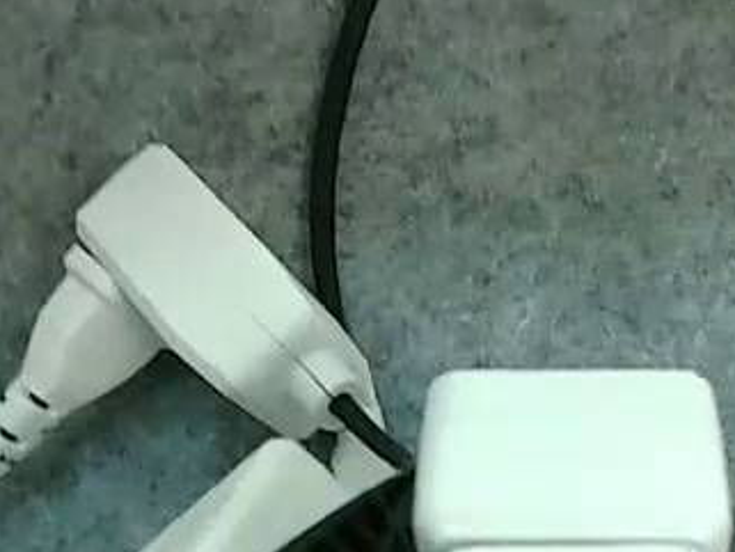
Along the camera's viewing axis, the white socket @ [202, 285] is 161 mm out.
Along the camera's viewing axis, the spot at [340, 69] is 212 mm out.
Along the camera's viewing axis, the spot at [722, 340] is 179 mm out.
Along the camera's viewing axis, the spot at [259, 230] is 204 mm out.
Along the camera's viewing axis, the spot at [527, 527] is 104 mm out.
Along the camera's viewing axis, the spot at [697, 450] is 107 mm out.
